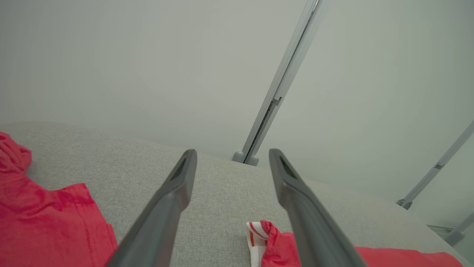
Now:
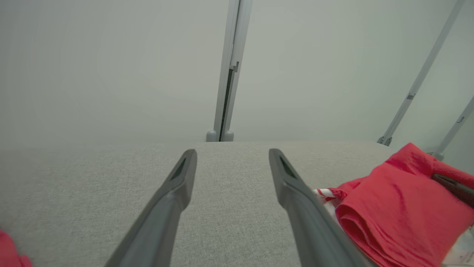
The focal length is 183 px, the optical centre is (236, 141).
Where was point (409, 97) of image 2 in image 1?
[437, 166]
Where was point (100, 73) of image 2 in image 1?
[163, 80]
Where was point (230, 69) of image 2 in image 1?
[272, 102]
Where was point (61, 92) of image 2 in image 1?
[126, 87]
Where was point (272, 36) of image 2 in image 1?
[317, 83]
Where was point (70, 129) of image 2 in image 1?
[121, 119]
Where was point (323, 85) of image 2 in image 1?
[354, 136]
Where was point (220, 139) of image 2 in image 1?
[244, 161]
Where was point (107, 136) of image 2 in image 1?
[150, 133]
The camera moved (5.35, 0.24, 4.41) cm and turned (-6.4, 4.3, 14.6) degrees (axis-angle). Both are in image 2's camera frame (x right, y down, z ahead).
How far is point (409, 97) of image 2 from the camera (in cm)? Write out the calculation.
In image 1: (437, 166)
Lens distortion: too large to triangulate
Depth by eye ≈ 96.2 cm
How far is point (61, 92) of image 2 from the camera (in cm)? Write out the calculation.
In image 1: (126, 87)
Lens distortion: too large to triangulate
Depth by eye ≈ 50.3 cm
